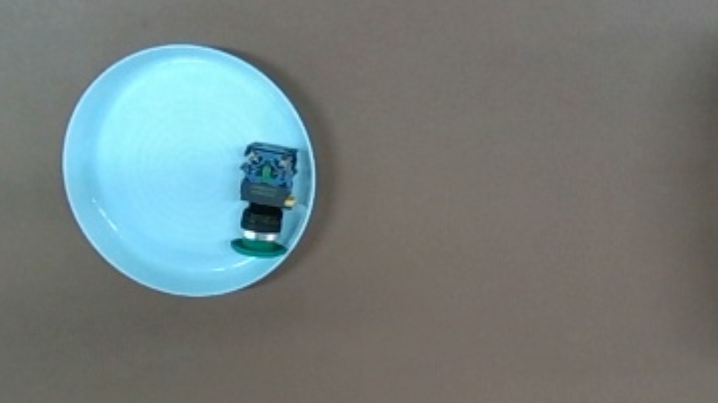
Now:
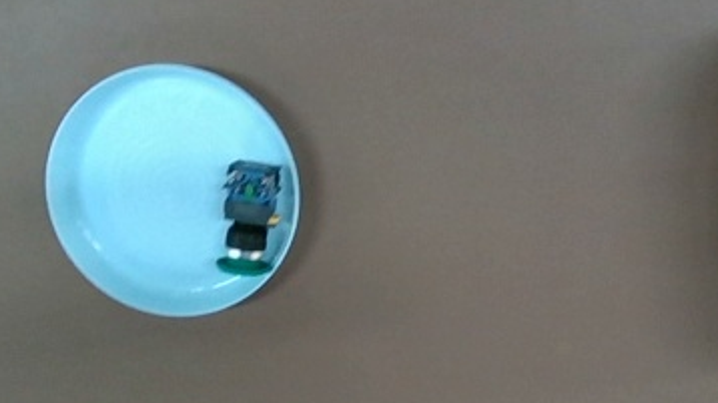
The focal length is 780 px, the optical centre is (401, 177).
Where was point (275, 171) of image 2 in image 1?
[292, 153]
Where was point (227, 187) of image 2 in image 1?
[244, 168]
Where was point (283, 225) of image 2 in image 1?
[299, 207]
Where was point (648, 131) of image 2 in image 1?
[665, 122]
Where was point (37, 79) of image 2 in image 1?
[55, 56]
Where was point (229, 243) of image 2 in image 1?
[245, 224]
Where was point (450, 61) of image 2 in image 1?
[469, 48]
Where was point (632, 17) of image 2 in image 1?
[652, 8]
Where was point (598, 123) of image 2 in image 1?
[615, 113]
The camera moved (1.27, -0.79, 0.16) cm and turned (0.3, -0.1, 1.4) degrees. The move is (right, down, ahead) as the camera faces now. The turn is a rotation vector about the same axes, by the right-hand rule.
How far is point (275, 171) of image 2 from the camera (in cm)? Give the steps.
Same point in image 1: (292, 153)
Lens distortion: small
With the camera's turn undone = (292, 153) rotated by (-0.3, 0.1, -1.4) degrees = (293, 160)
Disparity in x = 293 − 275 = 18 px
Pixels from centre = 293 − 401 = -108 px
Depth = (focal length × move right − pixels from centre × move ahead) ÷ disparity = (780 × 1.27 − (-108) × 0.16) ÷ 18 = (990.6 − (-17.28)) ÷ 18 = 1007.88 ÷ 18 = 56.0 cm
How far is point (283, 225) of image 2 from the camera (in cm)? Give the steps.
Same point in image 1: (299, 207)
Lens distortion: small
With the camera's turn undone = (299, 207) rotated by (-0.3, 0.1, -1.4) degrees = (301, 214)
Disparity in x = 301 − 283 = 18 px
Pixels from centre = 301 − 401 = -100 px
Depth = (focal length × move right − pixels from centre × move ahead) ÷ disparity = (780 × 1.27 − (-100) × 0.16) ÷ 18 = (990.6 − (-16)) ÷ 18 = 1006.6 ÷ 18 = 55.9 cm
